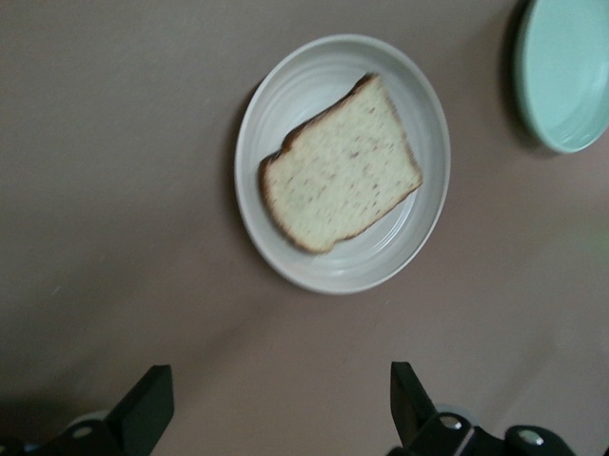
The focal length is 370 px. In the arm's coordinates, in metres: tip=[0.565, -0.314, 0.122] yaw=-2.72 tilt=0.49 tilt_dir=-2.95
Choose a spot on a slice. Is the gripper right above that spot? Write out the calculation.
Slice: pixel (343, 168)
Where the gripper would land: (213, 285)
Offset right in the picture ≈ 0.108 m
Offset up in the picture ≈ 0.084 m
Picture right, in the arm's axes = (cos(yaw), sin(yaw)) = (cos(-2.72), sin(-2.72)) = (-0.912, -0.409)
Picture up, in the arm's axes = (-sin(yaw), cos(yaw)) = (0.409, -0.912)
Move = offset right × picture right + offset up × picture up = 0.108 × (-0.912, -0.409) + 0.084 × (0.409, -0.912) = (-0.064, -0.121) m
Goal = tip + move = (0.565, -0.314) + (-0.064, -0.121) = (0.501, -0.435) m
Length of the move = √((-0.064)² + (-0.121)²) = 0.137 m
Lined up (within 0.02 m)? 0.137 ≥ 0.02, so no
